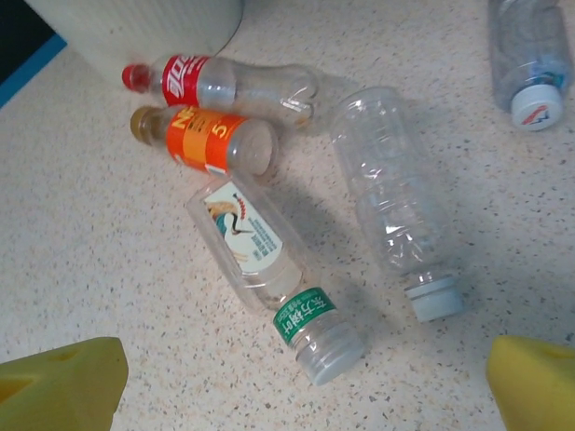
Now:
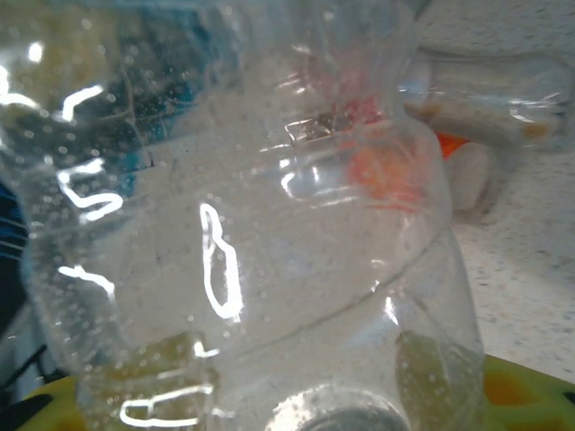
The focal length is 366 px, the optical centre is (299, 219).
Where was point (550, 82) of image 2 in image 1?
[302, 82]
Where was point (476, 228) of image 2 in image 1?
[267, 188]
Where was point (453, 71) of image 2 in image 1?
[244, 75]
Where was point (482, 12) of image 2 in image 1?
[271, 46]
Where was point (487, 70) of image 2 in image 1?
[266, 75]
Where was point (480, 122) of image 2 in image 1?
[264, 111]
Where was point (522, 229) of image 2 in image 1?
[296, 184]
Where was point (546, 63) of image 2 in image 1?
[299, 71]
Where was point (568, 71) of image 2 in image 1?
[311, 76]
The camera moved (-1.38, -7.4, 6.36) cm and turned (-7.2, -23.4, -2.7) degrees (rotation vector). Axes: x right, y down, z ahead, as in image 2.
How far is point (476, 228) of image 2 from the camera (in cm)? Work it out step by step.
In image 1: (267, 188)
Lens distortion: small
With the camera's turn undone = (267, 188) rotated by (7.2, 23.4, 2.7) degrees = (425, 140)
Shift in y = 140 - 228 = -88 px
Pixels from centre = 140 - 219 = -79 px
Depth = (focal length × move down - pixels from centre × move ahead) / shift = (366 × (-7.4) - (-79) × 6.36) / (-88) = (-2708.4 - (-502.44)) / (-88) = -2205.96 / (-88) = 25.1 cm
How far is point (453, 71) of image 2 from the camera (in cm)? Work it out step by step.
In image 1: (244, 75)
Lens distortion: small
With the camera's turn undone = (244, 75) rotated by (7.2, 23.4, 2.7) degrees = (406, 14)
Shift in y = 14 - 71 = -57 px
Pixels from centre = 14 - 219 = -205 px
Depth = (focal length × move down - pixels from centre × move ahead) / shift = (366 × (-7.4) - (-205) × 6.36) / (-57) = (-2708.4 - (-1303.8)) / (-57) = -1404.6 / (-57) = 24.6 cm
